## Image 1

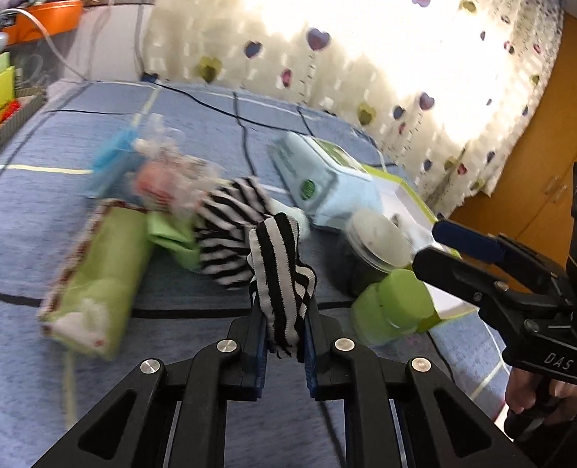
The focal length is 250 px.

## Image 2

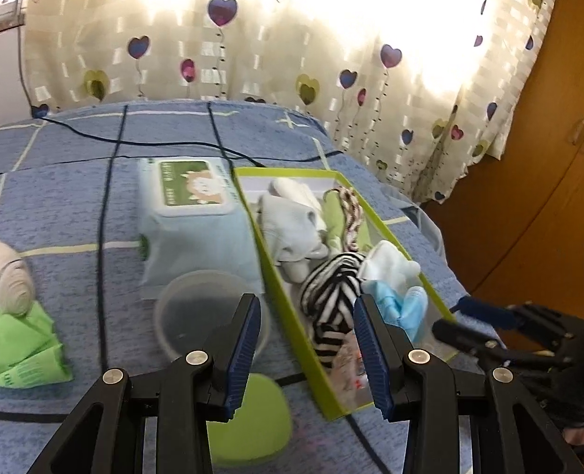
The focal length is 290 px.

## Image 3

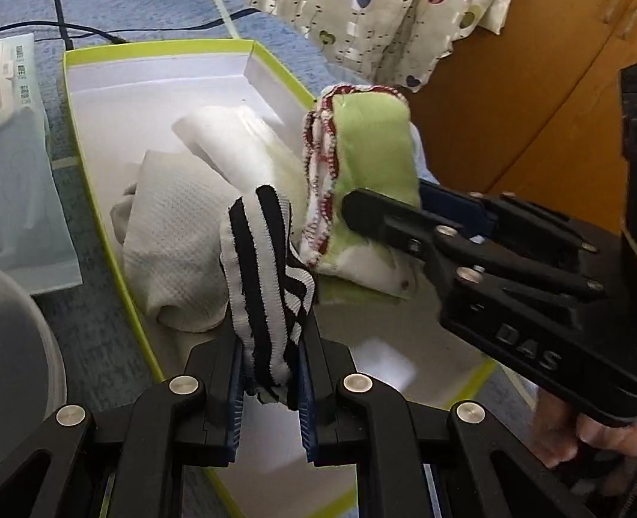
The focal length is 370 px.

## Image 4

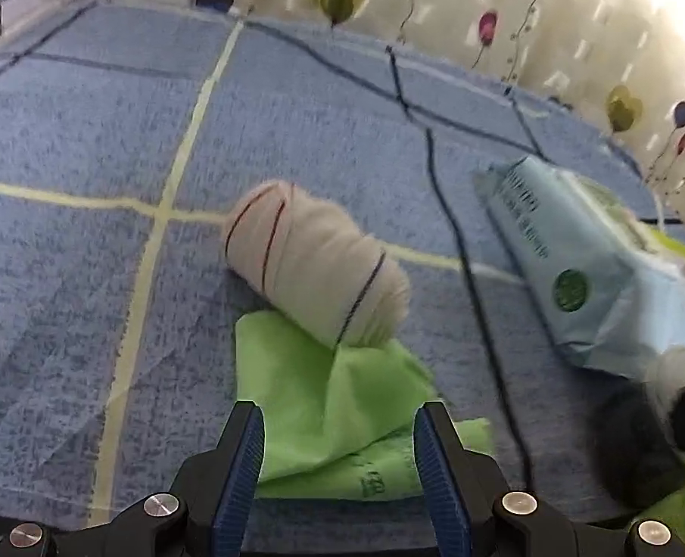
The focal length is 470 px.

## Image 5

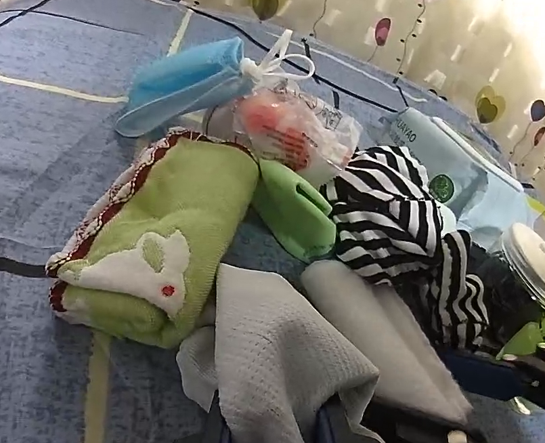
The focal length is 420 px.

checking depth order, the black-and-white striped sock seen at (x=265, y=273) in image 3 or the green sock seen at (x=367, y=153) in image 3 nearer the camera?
The black-and-white striped sock, I think.
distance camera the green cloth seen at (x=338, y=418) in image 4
Roughly 148 millimetres from the viewpoint.
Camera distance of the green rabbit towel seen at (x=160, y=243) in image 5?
Estimated at 136 millimetres.
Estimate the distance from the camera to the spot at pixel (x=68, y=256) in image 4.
Around 182 millimetres.
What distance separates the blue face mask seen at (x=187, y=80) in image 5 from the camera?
It's about 219 millimetres away.
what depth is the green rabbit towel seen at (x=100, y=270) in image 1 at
Somewhere near 121 millimetres.
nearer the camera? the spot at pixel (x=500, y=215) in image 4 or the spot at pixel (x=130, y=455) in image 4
The spot at pixel (x=130, y=455) in image 4, it seems.
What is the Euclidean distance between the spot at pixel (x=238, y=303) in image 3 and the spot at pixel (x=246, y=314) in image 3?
4 millimetres or so.
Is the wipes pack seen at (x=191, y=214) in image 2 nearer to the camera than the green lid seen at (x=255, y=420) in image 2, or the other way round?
The green lid is closest.
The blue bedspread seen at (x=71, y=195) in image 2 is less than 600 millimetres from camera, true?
yes
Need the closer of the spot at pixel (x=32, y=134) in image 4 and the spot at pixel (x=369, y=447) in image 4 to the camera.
The spot at pixel (x=369, y=447) in image 4, I think.
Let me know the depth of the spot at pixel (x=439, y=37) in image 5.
It's about 638 millimetres away.
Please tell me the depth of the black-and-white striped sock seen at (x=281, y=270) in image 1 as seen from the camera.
It's roughly 98 millimetres from the lens.
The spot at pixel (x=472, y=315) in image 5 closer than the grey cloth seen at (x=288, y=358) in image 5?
no
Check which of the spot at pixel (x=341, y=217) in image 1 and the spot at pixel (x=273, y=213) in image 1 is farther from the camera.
I'd go with the spot at pixel (x=341, y=217) in image 1.
